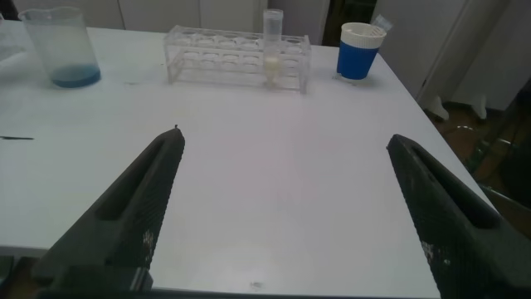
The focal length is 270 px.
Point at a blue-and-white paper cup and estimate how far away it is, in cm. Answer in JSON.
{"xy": [362, 36], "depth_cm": 45.0}
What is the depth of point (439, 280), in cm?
7.8
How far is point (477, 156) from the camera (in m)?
1.03
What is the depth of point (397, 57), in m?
1.50
